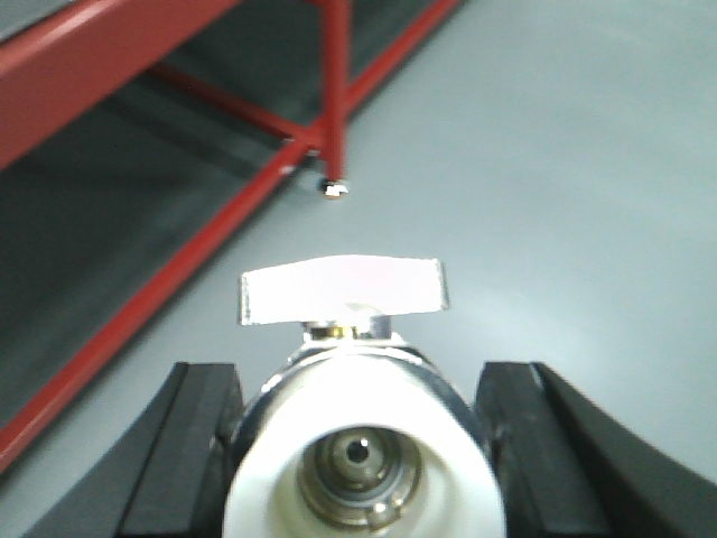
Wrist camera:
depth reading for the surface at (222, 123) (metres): 1.70
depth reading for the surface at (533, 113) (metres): 1.74
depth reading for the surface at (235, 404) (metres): 0.12
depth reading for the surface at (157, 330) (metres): 1.26
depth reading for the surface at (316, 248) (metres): 1.40
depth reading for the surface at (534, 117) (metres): 1.73
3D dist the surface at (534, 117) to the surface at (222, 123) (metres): 0.97
